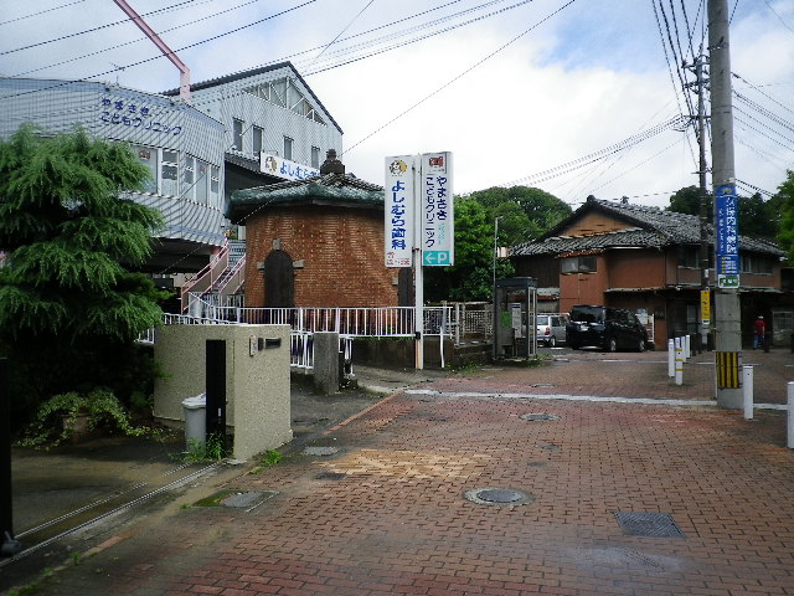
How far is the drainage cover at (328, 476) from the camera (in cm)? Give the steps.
Endpoints: (316, 475), (344, 477)
Actual size: about 27.0 cm
Size in pixels = sqrt((344 - 316)^2 + (477 - 475)^2) = 28 px
Focal length: about 640 px
Distance = focal length * actual size / size in pixels = 640 * 27.0 / 28 = 617.1 cm
